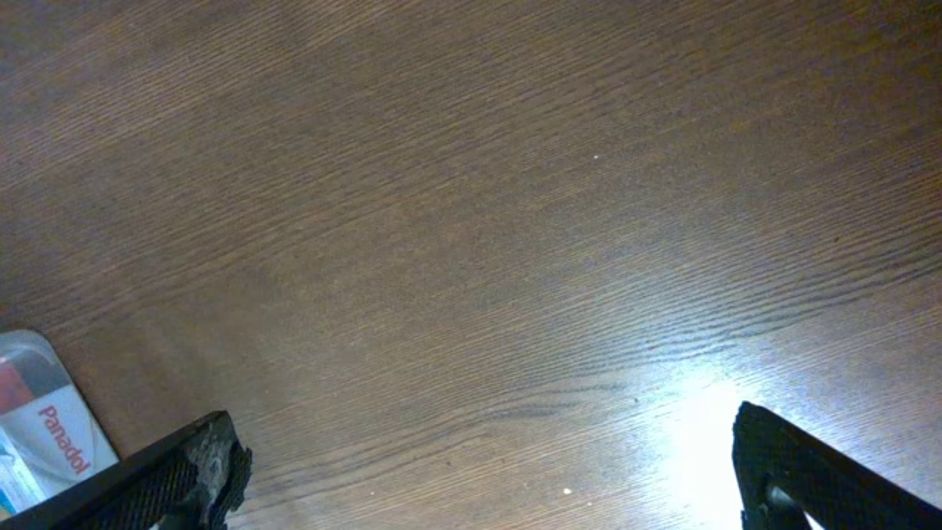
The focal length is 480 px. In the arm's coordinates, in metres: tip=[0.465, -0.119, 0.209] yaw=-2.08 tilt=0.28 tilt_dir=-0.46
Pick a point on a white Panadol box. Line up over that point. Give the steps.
White Panadol box: pixel (53, 427)
Going straight down, the gripper lands at: (473, 268)
Gap right in the image ≈ -0.263 m
Gap up in the image ≈ -0.097 m
Image right, in the arm's axes = (cos(yaw), sin(yaw)) = (cos(-2.08), sin(-2.08)) = (-0.487, -0.873)
Image up, in the arm's axes = (-sin(yaw), cos(yaw)) = (0.873, -0.487)
Move = gap right × image right + gap up × image up = -0.263 × (-0.487, -0.873) + (-0.097) × (0.873, -0.487) = (0.043, 0.277) m
Goal = tip + move = (0.465, -0.119) + (0.043, 0.277) = (0.508, 0.158) m
Length of the move = √(0.043² + 0.277²) = 0.280 m
Lined up before the move (within 0.02 m)? 0.280 ≥ 0.02, so no
